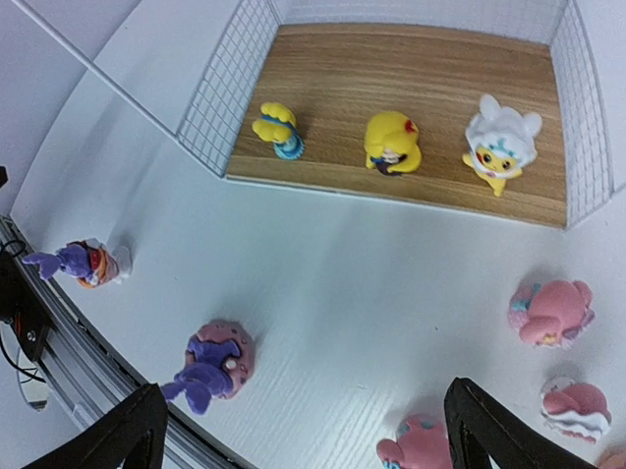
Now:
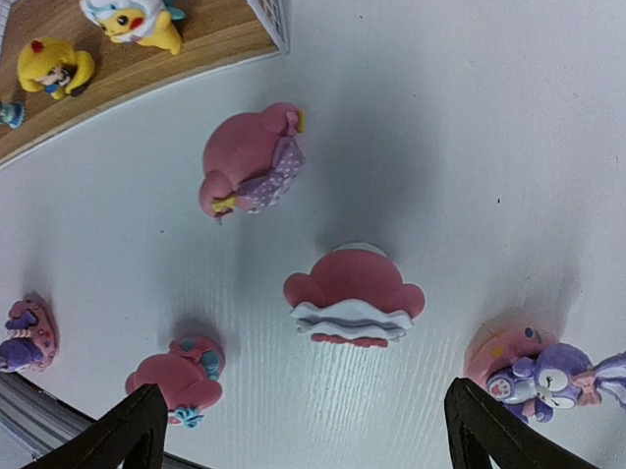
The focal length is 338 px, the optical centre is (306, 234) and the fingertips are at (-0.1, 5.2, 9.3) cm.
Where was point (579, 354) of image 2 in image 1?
out of view
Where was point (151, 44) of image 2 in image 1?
[487, 180]
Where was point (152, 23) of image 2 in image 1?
[512, 173]
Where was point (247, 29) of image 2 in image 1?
[552, 204]
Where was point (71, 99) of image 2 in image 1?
[377, 174]
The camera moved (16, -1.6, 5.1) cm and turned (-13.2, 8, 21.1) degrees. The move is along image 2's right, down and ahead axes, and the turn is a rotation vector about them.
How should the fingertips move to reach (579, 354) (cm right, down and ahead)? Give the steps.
Match in image 1: out of view, so can't triangulate
Depth ≈ 11.8 cm
Right of the camera ≈ 13.0 cm
Down from the camera ≈ 5.7 cm
Offset = (right, down, depth) − fingertips = (13.0, 5.7, 11.8) − (-0.1, 5.2, 9.3) = (13.1, 0.5, 2.5) cm
Is that point where the fingertips would close? no
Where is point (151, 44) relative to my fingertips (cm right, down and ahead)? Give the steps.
Match in image 1: (487, 180)
Lens distortion: too large to triangulate
Depth ≈ 16.1 cm
Right of the camera ≈ -9.0 cm
Down from the camera ≈ -11.0 cm
Offset = (right, down, depth) − fingertips = (-9.0, -11.0, 16.1) − (-0.1, 5.2, 9.3) = (-8.9, -16.2, 6.8) cm
Is that point where the fingertips would close? no
